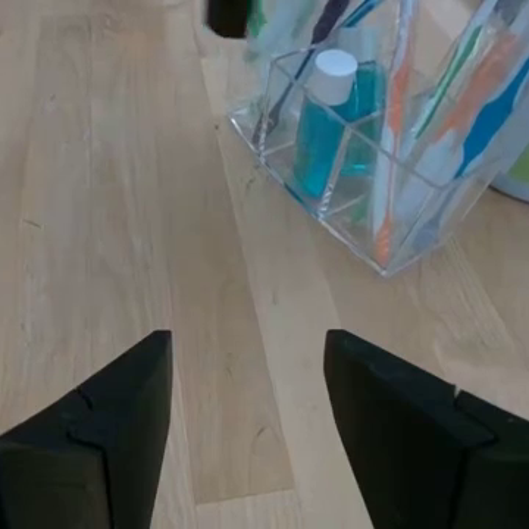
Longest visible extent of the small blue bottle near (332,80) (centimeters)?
9.0
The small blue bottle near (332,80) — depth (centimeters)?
25.3
